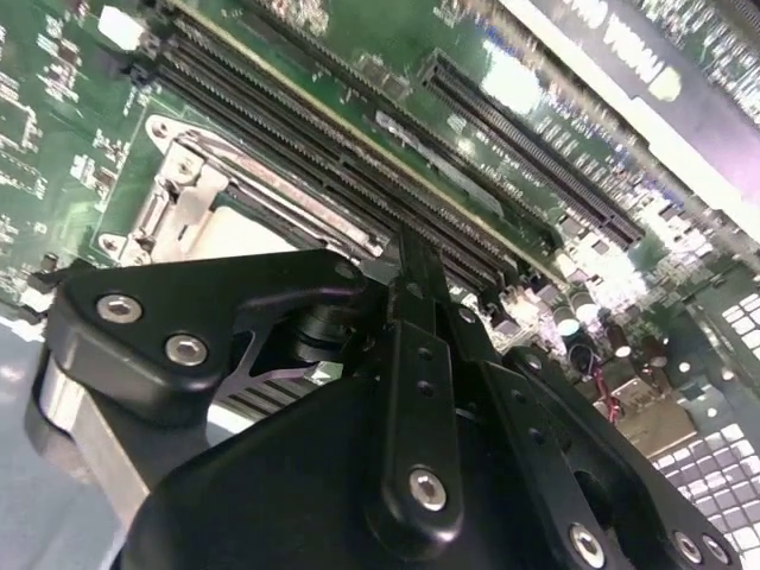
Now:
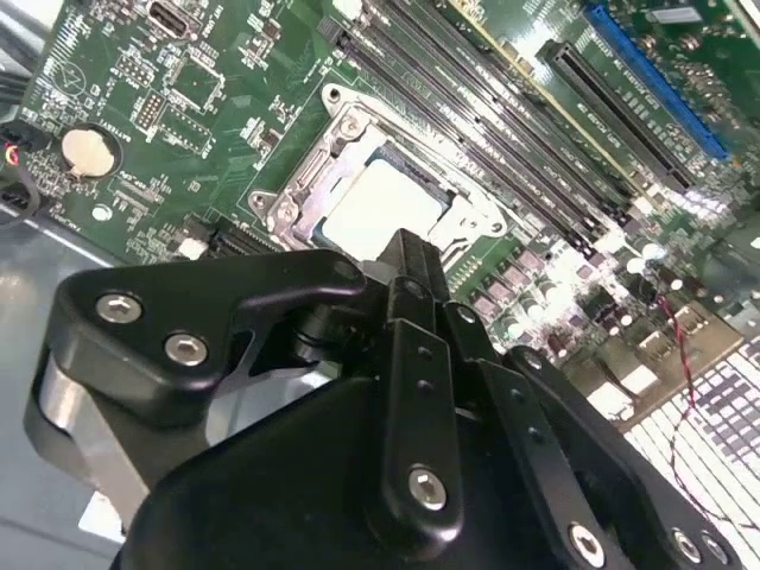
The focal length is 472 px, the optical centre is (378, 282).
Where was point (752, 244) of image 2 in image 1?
[724, 312]
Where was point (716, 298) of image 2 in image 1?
[682, 366]
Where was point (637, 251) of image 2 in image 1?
[573, 308]
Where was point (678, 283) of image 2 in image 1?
[625, 350]
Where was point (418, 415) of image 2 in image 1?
on the gripper
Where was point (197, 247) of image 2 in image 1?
[43, 298]
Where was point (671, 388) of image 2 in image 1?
hidden
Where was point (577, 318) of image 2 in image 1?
hidden
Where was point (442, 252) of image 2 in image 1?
hidden
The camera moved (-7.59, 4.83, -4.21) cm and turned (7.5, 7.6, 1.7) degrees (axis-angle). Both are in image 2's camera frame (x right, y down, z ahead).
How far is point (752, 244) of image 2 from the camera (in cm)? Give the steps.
Same point in image 1: (724, 312)
Lens distortion: small
With the camera's turn undone = (724, 312) rotated by (-7.5, -7.6, -1.7) degrees = (641, 361)
Disparity in y = 361 − 244 = 117 px
Pixels from centre = 361 − 282 = 79 px
Depth = (focal length × move down − pixels from centre × move ahead) / disparity = (472 × 4.83 − 79 × (-4.21)) / 117 = (2279.76 − (-332.59)) / 117 = 2612.35 / 117 = 22.3 cm
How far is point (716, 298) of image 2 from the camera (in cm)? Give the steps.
Same point in image 1: (682, 366)
Lens distortion: small
With the camera's turn undone = (682, 366) rotated by (-7.5, -7.6, -1.7) degrees = (610, 415)
Disparity in y = 415 − 298 = 117 px
Pixels from centre = 415 − 282 = 133 px
Depth = (focal length × move down − pixels from centre × move ahead) / disparity = (472 × 4.83 − 133 × (-4.21)) / 117 = (2279.76 − (-559.93)) / 117 = 2839.69 / 117 = 24.3 cm
